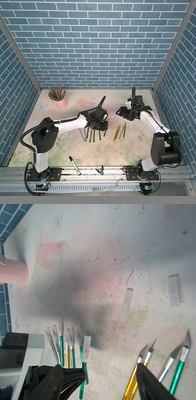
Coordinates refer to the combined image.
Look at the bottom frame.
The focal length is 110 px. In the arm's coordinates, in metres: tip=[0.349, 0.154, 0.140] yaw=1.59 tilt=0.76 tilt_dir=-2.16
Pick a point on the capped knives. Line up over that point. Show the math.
Capped knives: at (61, 348)
Going straight down, the gripper lands at: (142, 332)
Gap right in the picture ~ -0.233 m
Gap up in the picture ~ -0.088 m
Picture right, in the arm's axes = (cos(yaw), sin(yaw)) = (cos(1.59), sin(1.59)) = (-0.019, 1.000)
Picture up, in the arm's axes = (-sin(yaw), cos(yaw)) = (-1.000, -0.019)
Move = gap right * picture right + gap up * picture up = -0.233 * (-0.019, 1.000) + (-0.088) * (-1.000, -0.019) = (0.092, -0.231) m
New position = tip + move = (0.349, 0.154) + (0.092, -0.231) = (0.441, -0.077) m
Length of the move = sqrt(0.092**2 + (-0.231)**2) = 0.249 m
Already lined up (within 0.02 m)? 0.249 >= 0.02, so no
